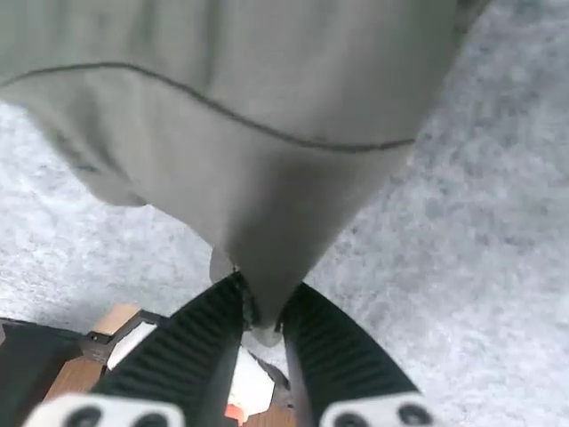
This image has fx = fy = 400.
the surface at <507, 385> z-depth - 21.9 cm
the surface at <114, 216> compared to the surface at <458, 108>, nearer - the surface at <458, 108>
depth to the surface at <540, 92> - 11.2 cm
